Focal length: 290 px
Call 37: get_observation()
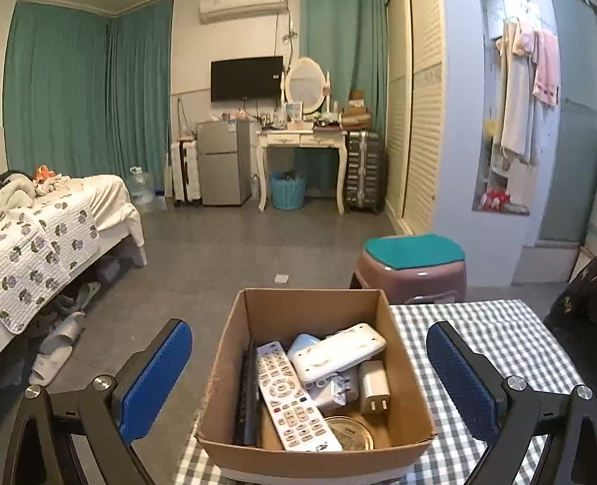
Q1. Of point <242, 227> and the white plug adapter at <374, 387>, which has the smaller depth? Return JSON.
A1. {"estimate": "white plug adapter at <374, 387>"}

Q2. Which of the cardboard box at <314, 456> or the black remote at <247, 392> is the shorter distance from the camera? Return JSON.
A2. {"estimate": "cardboard box"}

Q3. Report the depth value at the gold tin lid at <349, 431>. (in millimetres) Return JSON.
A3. {"estimate_mm": 253}

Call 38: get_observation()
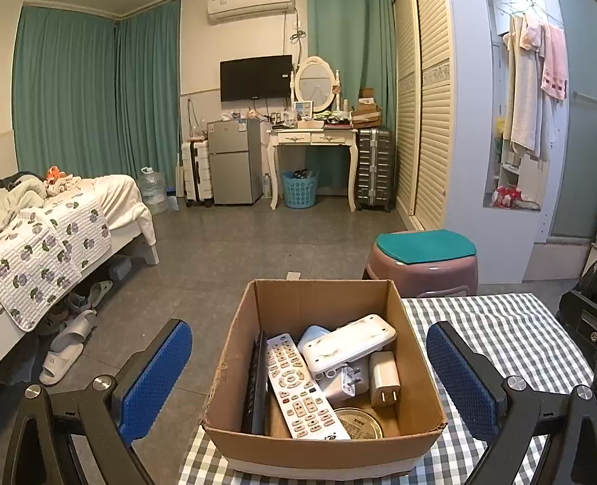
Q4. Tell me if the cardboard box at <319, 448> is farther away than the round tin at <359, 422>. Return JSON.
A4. {"estimate": false}

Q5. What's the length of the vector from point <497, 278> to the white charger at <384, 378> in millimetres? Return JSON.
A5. {"estimate_mm": 1482}

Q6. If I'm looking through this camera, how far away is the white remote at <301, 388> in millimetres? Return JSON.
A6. {"estimate_mm": 288}

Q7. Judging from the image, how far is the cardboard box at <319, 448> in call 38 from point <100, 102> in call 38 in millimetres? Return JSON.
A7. {"estimate_mm": 3813}

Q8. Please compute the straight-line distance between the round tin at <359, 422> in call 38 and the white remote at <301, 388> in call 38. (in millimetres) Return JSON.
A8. {"estimate_mm": 76}

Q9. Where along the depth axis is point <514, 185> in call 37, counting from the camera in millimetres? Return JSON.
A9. {"estimate_mm": 1156}

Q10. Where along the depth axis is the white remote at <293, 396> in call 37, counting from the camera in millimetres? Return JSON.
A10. {"estimate_mm": 287}

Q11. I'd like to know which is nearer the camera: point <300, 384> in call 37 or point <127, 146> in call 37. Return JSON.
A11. {"estimate": "point <300, 384> in call 37"}

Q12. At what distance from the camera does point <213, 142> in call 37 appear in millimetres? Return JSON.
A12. {"estimate_mm": 2456}

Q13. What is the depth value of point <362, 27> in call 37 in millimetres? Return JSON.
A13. {"estimate_mm": 2157}

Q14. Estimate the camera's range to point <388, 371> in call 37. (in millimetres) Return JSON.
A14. {"estimate_mm": 296}

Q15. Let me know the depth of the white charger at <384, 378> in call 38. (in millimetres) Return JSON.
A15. {"estimate_mm": 279}

